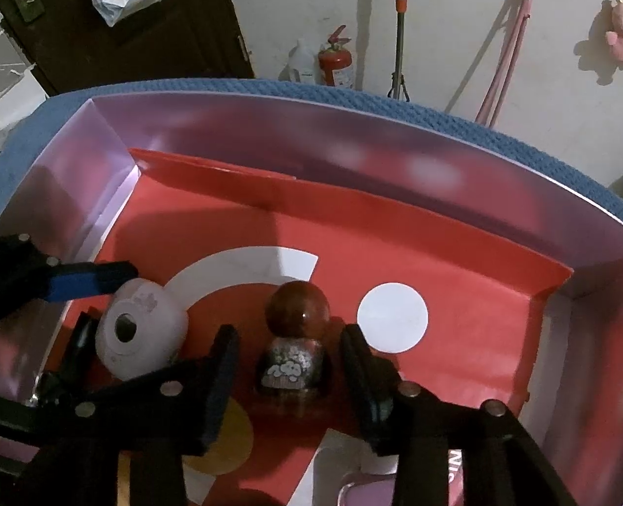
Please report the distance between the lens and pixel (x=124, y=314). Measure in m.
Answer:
Roughly 0.119 metres from the viewpoint.
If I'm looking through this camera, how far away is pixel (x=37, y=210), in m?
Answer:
Somewhere near 0.126 metres.
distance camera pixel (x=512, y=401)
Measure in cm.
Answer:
Its depth is about 10.4 centimetres.
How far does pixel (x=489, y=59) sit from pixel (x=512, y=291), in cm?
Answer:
Estimated: 106.1 centimetres.
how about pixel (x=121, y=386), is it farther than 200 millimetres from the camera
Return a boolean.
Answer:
false
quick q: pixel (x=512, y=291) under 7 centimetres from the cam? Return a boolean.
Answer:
false
